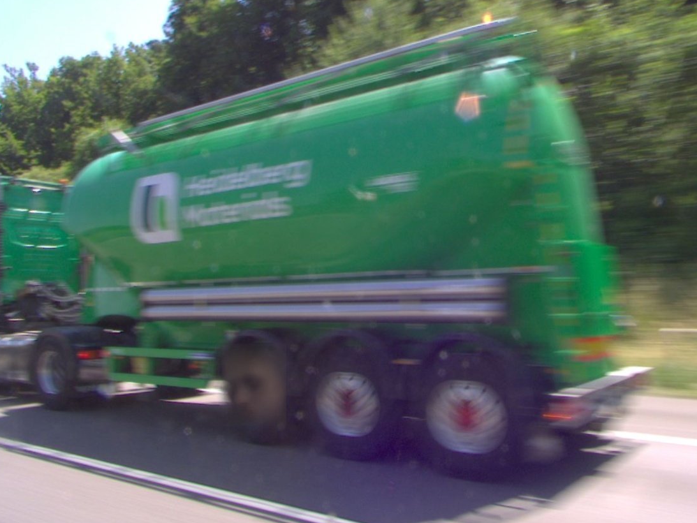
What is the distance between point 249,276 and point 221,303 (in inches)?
17.5

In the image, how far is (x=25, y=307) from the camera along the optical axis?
1108cm

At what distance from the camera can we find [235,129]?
7459 mm

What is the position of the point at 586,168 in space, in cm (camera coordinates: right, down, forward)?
(191, -72, 486)

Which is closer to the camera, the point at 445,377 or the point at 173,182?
the point at 445,377

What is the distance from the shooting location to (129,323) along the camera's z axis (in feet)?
31.5

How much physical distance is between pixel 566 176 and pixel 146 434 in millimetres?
5474

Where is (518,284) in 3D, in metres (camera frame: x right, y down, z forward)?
(1.38, 0.18, 4.95)

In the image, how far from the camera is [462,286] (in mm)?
5251

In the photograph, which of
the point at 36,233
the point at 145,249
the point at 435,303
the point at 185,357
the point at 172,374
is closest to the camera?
the point at 435,303

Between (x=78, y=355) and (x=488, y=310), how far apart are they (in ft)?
20.9

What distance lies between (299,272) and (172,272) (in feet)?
7.28

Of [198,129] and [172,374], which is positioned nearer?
[198,129]

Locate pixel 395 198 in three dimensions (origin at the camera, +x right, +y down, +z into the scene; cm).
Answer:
(44, -55, 573)

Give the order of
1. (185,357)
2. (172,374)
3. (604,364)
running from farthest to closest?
(172,374)
(185,357)
(604,364)

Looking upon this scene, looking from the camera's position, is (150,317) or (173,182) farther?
(150,317)

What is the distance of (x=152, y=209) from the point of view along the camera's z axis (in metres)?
8.17

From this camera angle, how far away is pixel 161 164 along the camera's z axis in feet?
27.3

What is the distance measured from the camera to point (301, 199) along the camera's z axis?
6474mm

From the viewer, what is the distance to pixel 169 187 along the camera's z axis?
798 centimetres

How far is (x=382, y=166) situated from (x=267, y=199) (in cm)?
155

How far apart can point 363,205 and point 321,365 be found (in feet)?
5.13

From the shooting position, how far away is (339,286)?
20.4 feet
